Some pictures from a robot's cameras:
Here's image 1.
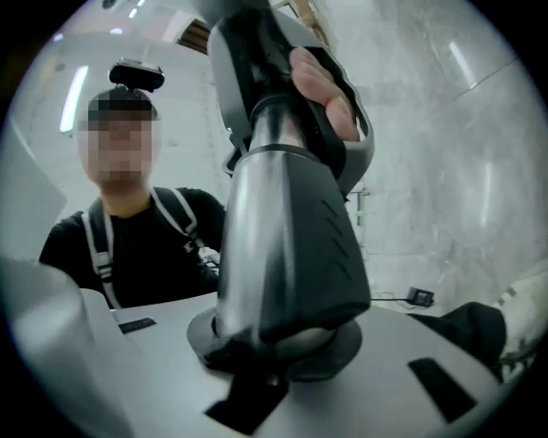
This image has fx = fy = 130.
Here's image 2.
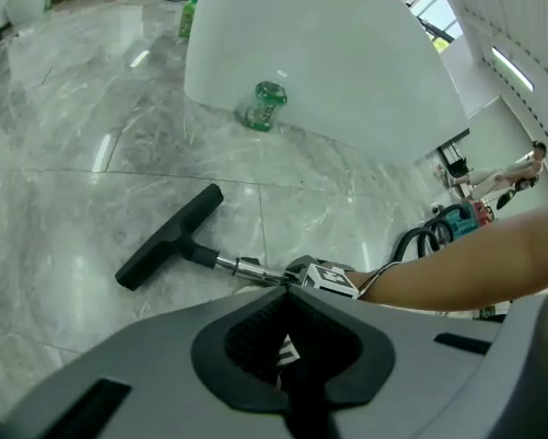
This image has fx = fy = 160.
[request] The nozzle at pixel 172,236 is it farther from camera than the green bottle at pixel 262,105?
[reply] no
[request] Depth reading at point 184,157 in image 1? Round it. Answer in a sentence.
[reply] Point 184,157 in image 1 has a depth from the camera of 2.2 m.
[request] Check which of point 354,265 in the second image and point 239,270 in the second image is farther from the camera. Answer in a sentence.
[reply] Seen from the camera, of point 354,265 in the second image and point 239,270 in the second image the further one is point 354,265 in the second image.
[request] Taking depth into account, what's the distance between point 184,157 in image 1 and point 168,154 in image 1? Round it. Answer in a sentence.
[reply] The Euclidean distance from point 184,157 in image 1 to point 168,154 in image 1 measures 0.3 m.
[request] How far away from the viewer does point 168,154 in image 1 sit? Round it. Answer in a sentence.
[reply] The z-distance from the camera to point 168,154 in image 1 is 1.9 m.
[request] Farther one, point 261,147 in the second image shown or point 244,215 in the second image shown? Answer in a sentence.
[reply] Between point 261,147 in the second image shown and point 244,215 in the second image shown, the one lying at greater depth is point 261,147 in the second image shown.
